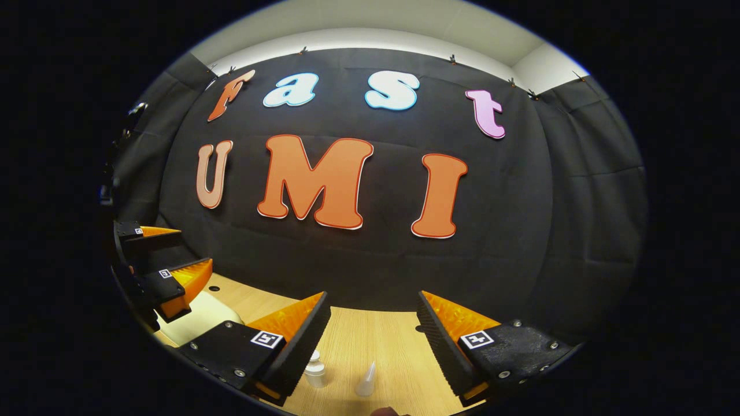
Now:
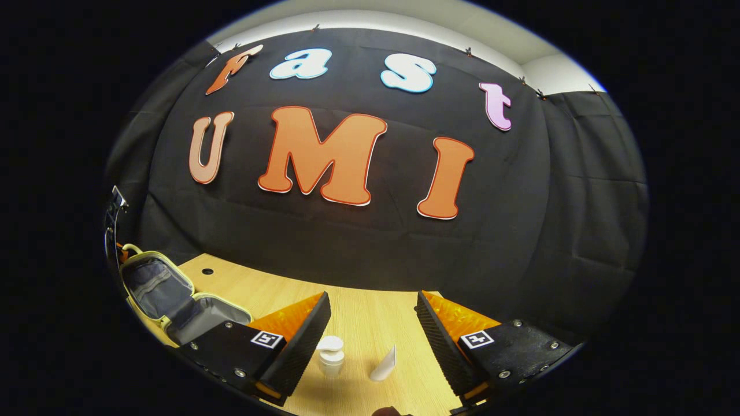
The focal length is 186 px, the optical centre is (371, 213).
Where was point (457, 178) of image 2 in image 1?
[451, 195]
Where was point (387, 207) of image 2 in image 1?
[380, 229]
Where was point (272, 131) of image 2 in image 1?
[267, 159]
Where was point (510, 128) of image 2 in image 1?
[503, 135]
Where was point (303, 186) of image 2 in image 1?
[297, 212]
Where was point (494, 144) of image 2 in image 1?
[488, 154]
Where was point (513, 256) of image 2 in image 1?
[520, 269]
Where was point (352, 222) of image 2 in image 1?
[347, 244]
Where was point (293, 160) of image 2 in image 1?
[287, 187]
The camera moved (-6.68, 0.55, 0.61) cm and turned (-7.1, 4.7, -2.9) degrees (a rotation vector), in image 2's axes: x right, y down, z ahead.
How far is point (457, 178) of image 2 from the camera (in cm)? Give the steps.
In image 1: (451, 195)
Lens distortion: too large to triangulate
Depth by eye ≈ 55.2 cm
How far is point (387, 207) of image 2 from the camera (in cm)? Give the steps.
In image 1: (380, 229)
Lens distortion: small
With the camera's turn undone = (380, 229) rotated by (7.1, -4.7, 2.9) degrees = (364, 206)
Shift in x = 364 - 387 = -23 px
Pixels from centre = 364 - 371 = -7 px
Depth = (focal length · move right - pixels from centre · move ahead) / shift = (186 · (-6.68) - (-7) · 0.61) / (-23) = (-1242.48 - (-4.27)) / (-23) = -1238.21 / (-23) = 53.8 cm
